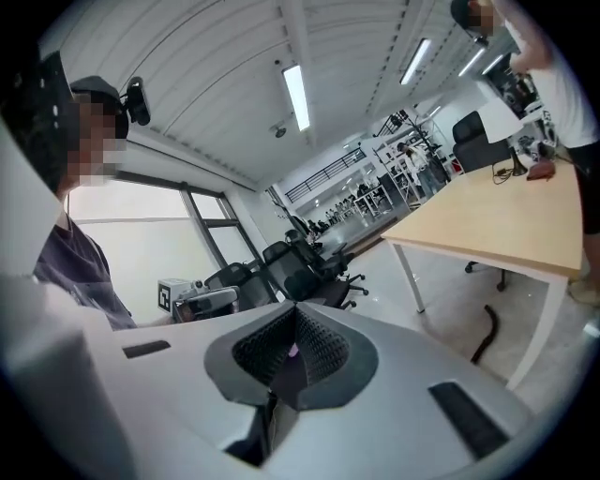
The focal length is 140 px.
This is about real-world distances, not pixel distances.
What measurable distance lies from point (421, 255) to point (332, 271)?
1217 millimetres

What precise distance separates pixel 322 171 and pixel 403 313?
4.702 metres

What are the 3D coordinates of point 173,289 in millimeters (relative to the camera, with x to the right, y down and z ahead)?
(-237, 104, 212)

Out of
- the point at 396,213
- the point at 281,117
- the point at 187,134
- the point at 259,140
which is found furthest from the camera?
the point at 396,213

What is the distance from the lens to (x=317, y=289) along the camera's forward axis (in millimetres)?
1517

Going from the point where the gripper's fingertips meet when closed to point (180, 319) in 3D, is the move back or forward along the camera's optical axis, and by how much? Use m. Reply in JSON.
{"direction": "forward", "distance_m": 0.089}

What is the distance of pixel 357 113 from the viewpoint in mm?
2738

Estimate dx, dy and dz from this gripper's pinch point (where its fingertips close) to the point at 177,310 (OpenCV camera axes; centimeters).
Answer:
(-21.6, 8.8, 9.2)

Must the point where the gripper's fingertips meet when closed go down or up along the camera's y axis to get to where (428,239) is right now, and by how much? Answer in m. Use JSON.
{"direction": "up", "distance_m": 0.035}

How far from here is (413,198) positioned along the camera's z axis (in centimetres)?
290.2

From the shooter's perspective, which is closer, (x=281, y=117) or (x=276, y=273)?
(x=276, y=273)

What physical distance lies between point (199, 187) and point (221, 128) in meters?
1.008

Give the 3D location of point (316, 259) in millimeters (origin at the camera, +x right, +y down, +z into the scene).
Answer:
(226, 278, 1628)

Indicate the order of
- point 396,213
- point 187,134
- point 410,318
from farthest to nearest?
point 396,213 → point 187,134 → point 410,318

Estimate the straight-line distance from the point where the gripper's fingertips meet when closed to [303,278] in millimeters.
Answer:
1516

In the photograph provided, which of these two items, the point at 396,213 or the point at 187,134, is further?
the point at 396,213

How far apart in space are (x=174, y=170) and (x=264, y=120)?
1508 millimetres

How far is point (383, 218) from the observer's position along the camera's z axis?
3.153 meters

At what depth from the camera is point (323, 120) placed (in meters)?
2.524

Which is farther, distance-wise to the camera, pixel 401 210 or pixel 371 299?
pixel 401 210

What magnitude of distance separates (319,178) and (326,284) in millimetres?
4090

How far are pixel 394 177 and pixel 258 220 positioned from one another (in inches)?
133.86

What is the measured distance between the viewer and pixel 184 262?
1.262m

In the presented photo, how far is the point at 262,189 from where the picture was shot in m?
3.658

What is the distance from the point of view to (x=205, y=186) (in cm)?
208.6

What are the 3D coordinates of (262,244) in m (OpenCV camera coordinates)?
(-0.637, 0.161, 2.532)

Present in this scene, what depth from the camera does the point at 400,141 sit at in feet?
8.676
